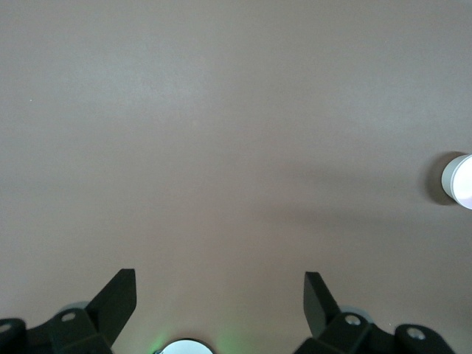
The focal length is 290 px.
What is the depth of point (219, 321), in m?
0.684
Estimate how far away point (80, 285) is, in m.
0.670
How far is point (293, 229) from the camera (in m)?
0.640
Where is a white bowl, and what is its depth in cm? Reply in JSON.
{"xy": [456, 180], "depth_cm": 56.7}
